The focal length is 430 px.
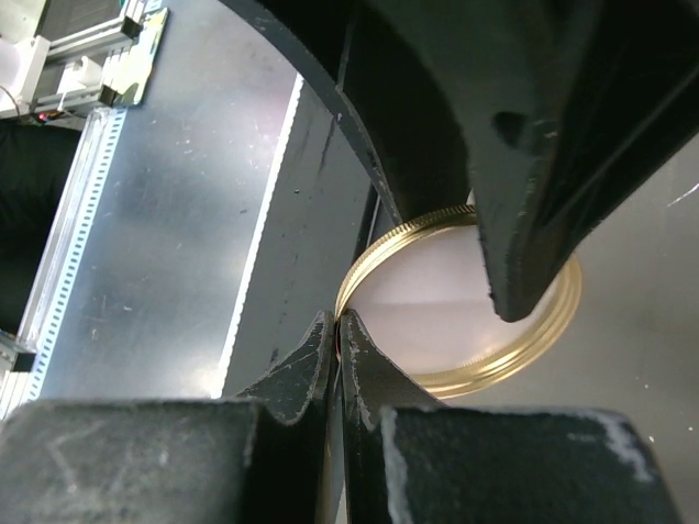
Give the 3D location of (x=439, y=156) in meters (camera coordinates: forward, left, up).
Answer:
(0.126, -0.026, 0.031)

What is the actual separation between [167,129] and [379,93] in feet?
1.90

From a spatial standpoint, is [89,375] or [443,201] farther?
[89,375]

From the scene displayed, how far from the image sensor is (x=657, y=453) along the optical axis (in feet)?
0.81

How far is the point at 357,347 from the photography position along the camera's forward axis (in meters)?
0.11

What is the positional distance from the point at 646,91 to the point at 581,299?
239 mm

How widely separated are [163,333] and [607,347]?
446 millimetres

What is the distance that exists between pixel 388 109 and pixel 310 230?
1.031 feet

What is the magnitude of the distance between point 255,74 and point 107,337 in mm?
387

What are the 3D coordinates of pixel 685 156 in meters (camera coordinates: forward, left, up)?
(0.277, -0.218, 0.068)

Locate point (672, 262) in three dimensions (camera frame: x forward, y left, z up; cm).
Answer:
(26.6, -20.2, 0.0)

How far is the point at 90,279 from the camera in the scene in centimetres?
61.3

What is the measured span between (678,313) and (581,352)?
5.9 cm

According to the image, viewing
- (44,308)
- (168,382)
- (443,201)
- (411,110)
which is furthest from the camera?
(44,308)

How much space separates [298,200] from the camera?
0.43 m

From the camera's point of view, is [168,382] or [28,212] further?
[28,212]

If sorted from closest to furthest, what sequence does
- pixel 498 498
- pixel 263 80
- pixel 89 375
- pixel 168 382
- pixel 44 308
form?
1. pixel 498 498
2. pixel 168 382
3. pixel 263 80
4. pixel 89 375
5. pixel 44 308

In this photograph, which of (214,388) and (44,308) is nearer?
(214,388)

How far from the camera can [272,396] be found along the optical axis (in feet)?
0.26

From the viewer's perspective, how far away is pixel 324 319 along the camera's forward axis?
13.5 cm

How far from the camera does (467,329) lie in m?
0.16

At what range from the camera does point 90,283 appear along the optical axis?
0.61 m

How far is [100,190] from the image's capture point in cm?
65.7
